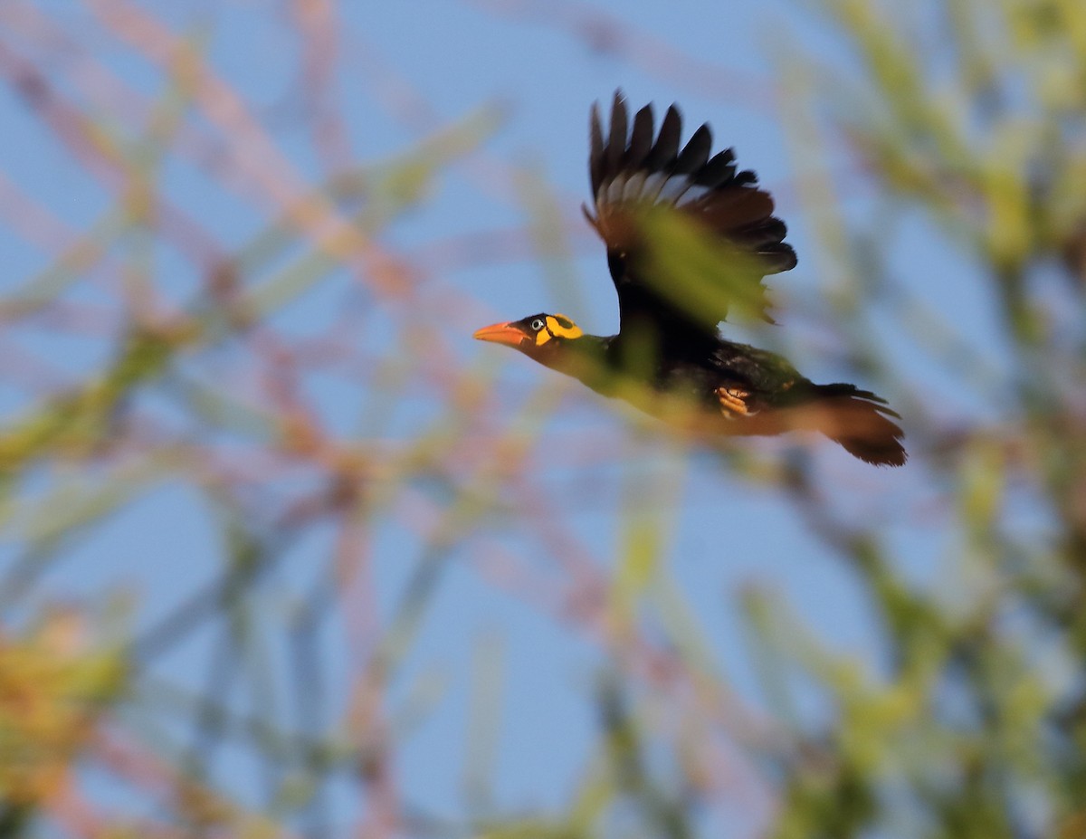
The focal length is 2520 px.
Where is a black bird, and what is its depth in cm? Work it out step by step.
Position in the image: (690, 304)
Opposite edges: (592, 109), (875, 464)
Apparent span = sqrt((875 - 592)^2 + (464 - 109)^2) = 454 px
Physical span: about 29.0 cm
Distance = focal length * physical span / apparent span = 2520 * 29.0 / 454 = 161.0 cm
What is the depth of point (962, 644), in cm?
197.7
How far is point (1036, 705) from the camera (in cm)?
197.2
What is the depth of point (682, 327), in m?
1.669
